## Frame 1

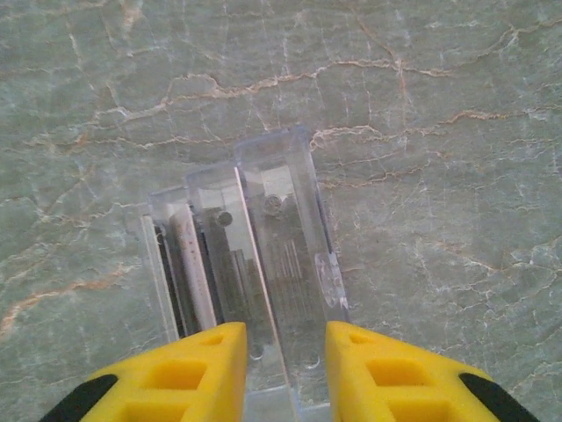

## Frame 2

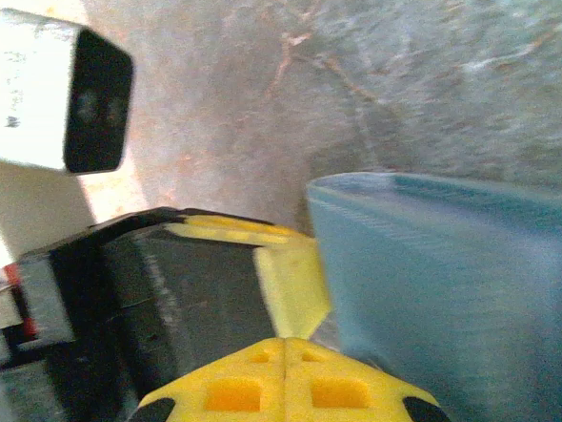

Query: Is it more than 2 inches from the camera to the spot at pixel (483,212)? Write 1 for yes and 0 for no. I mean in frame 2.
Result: 1
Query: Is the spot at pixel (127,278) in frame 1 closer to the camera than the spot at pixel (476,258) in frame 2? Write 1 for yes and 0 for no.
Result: 0
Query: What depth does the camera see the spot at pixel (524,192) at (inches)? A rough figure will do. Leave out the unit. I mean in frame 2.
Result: 3
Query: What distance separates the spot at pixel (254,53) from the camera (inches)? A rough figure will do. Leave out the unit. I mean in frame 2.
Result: 6
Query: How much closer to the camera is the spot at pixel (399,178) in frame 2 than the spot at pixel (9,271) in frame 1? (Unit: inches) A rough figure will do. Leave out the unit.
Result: 4
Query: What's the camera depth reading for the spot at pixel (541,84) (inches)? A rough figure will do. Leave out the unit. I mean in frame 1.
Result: 8
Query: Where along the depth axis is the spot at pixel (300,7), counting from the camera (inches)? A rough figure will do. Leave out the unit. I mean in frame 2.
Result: 4
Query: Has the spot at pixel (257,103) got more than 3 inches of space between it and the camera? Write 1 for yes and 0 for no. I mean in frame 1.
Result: 1
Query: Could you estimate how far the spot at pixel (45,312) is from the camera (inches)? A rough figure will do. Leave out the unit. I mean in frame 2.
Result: 4
